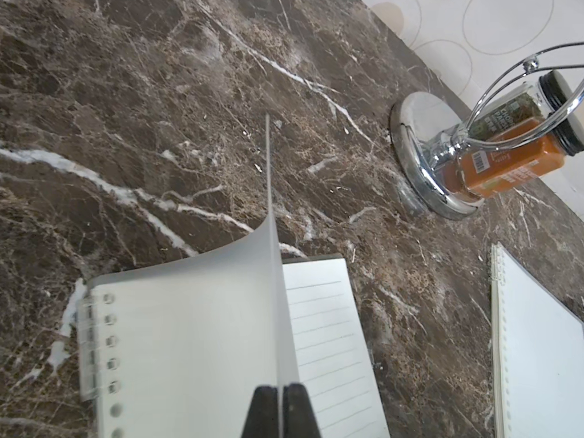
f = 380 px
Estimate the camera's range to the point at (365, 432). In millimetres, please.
Around 267 mm.
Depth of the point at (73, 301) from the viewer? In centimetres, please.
Roughly 18.6 cm from the viewpoint.
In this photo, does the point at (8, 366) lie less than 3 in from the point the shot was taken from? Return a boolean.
False
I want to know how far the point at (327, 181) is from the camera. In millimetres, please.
I'd estimate 327 mm.
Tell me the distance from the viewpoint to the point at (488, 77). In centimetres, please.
Approximately 57.4 cm.
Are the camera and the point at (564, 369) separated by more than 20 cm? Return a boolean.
True
